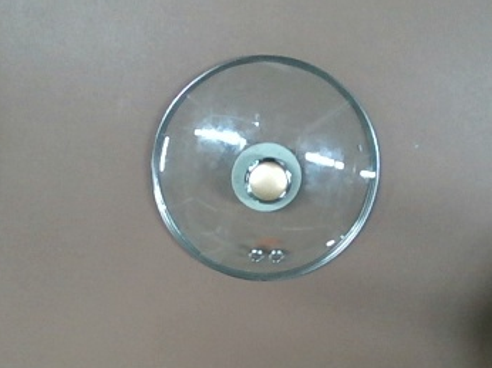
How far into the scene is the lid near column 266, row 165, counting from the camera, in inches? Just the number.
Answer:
20.9
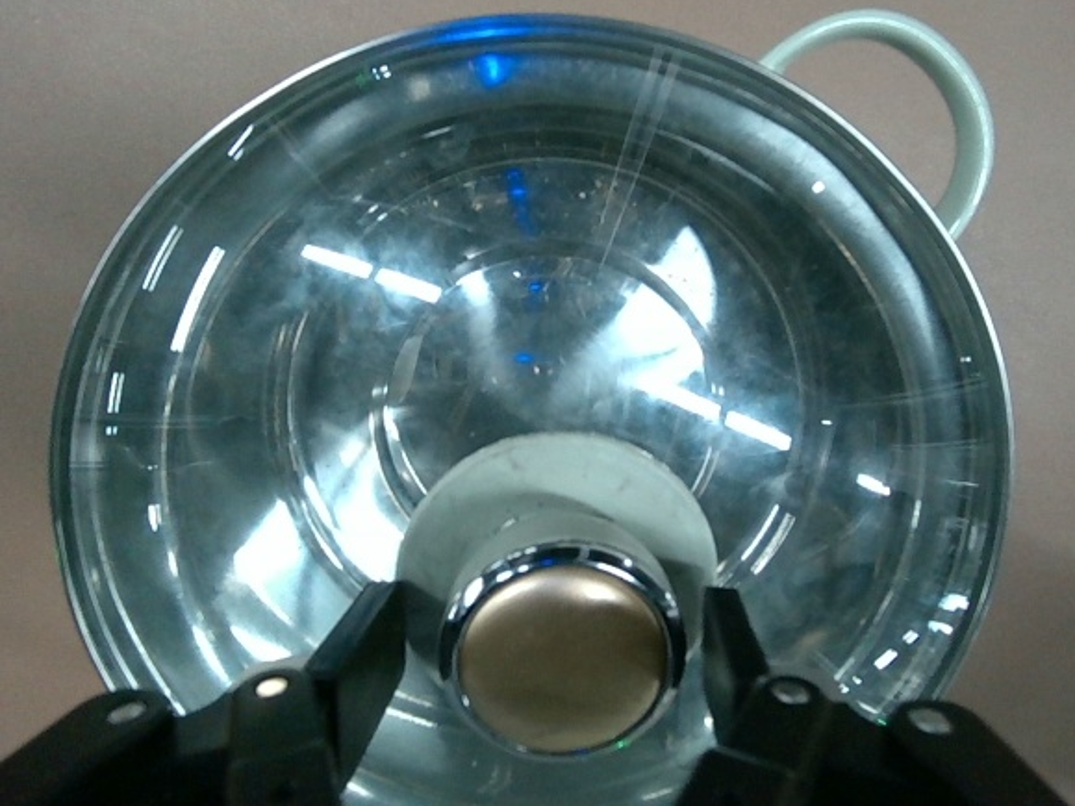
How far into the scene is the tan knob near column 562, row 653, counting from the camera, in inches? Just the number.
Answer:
5.0
